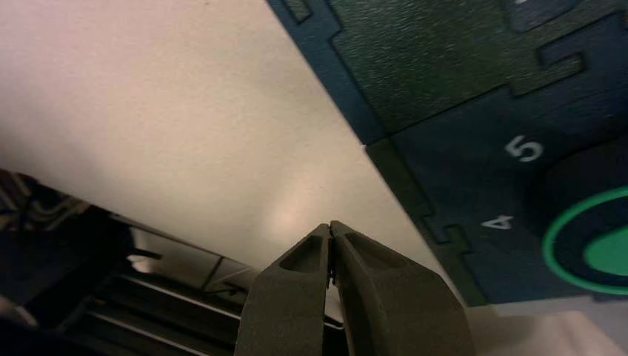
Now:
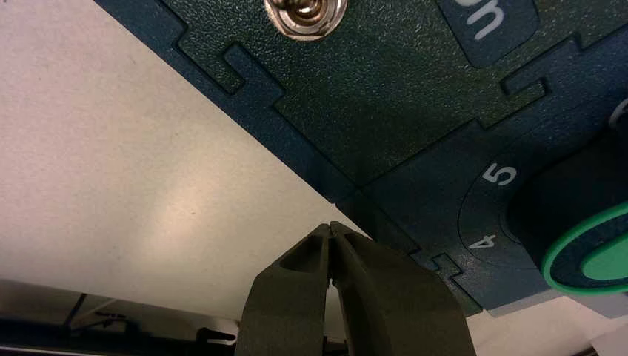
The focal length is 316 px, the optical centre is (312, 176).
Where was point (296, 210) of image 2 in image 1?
hidden
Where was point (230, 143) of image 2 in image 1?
hidden
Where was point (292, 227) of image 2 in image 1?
hidden
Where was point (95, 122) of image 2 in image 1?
[263, 90]
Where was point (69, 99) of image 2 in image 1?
[248, 70]
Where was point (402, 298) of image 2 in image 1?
on the gripper
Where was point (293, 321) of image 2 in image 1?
on the gripper
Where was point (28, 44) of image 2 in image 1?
[228, 25]
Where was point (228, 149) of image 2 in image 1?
hidden
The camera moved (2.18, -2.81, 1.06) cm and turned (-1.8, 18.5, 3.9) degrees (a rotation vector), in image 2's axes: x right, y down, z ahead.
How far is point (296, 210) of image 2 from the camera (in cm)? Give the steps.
Same point in image 1: hidden, so can't triangulate
Depth ≈ 22.5 cm
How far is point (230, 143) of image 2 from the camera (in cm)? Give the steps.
Same point in image 1: hidden, so can't triangulate
Depth ≈ 18.9 cm
